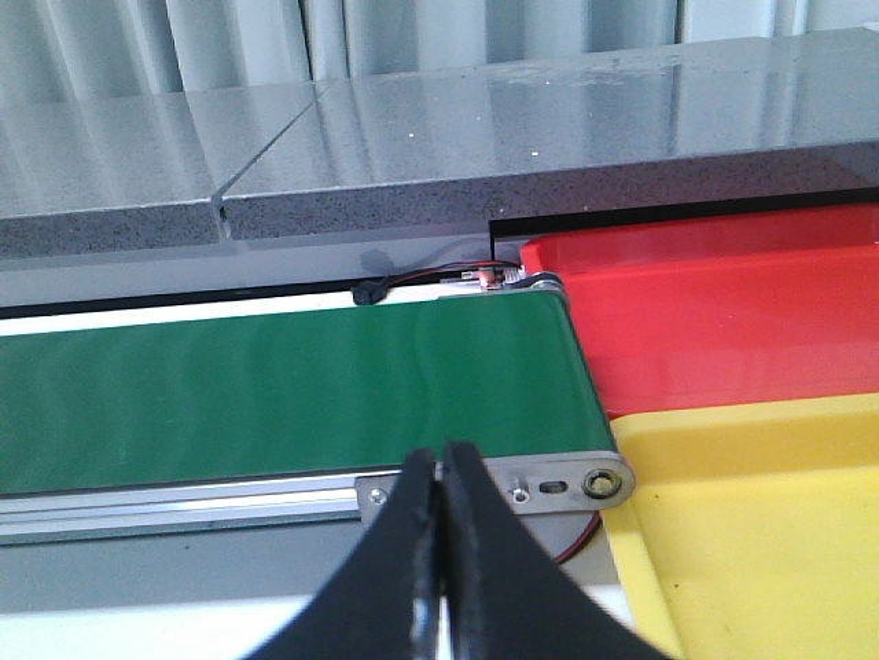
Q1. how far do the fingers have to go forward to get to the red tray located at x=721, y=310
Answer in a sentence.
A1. To be level with the red tray located at x=721, y=310, the gripper must still advance 0.379 m.

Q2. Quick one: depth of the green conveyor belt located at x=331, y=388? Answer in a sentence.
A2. The distance between the camera and the green conveyor belt located at x=331, y=388 comes out to 0.343 m.

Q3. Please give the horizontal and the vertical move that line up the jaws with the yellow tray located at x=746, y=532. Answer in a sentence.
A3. Aligning the claw with the yellow tray located at x=746, y=532 in the gripper's frame takes 0.142 m to the right and 0.138 m down.

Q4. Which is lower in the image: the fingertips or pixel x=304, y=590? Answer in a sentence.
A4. In the image, pixel x=304, y=590 appears lower than the fingertips.

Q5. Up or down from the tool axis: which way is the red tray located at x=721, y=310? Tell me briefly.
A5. Shift down.

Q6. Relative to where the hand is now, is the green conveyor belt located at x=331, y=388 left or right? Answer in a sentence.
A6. Compared with the jaws, the green conveyor belt located at x=331, y=388 is off to the left.

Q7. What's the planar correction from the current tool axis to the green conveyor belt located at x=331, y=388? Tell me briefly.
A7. Move 0.057 m to the left and 0.085 m down.

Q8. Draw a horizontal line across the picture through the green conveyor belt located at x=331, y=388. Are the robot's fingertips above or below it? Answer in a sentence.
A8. In the picture, the robot's fingertips are below the green conveyor belt located at x=331, y=388.

